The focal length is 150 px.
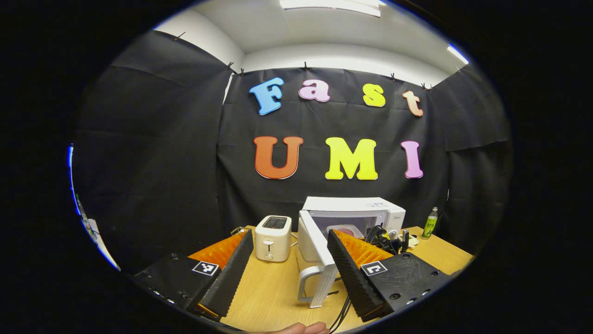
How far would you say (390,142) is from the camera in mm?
810

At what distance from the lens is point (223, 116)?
2.763ft

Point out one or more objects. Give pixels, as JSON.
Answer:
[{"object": "wooden desk", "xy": [273, 292]}]

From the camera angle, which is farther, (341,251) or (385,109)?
(385,109)

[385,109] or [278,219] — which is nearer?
[278,219]

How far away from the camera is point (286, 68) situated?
915 mm

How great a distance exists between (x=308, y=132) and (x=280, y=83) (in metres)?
0.493

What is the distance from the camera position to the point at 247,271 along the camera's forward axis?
0.356 meters

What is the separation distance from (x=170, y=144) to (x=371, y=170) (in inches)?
44.39

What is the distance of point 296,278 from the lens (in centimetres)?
34.5

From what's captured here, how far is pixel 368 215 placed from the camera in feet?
1.438

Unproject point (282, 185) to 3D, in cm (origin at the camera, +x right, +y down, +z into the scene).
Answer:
(-6.6, 10.9, 85.4)

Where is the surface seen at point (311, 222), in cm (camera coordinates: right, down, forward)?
(4.6, 15.9, 36.5)

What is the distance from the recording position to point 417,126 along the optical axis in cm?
74.8

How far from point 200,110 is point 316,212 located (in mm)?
855

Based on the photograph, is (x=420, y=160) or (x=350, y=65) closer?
(x=420, y=160)

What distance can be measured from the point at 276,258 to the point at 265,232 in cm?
12.7

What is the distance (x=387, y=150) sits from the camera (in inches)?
32.01
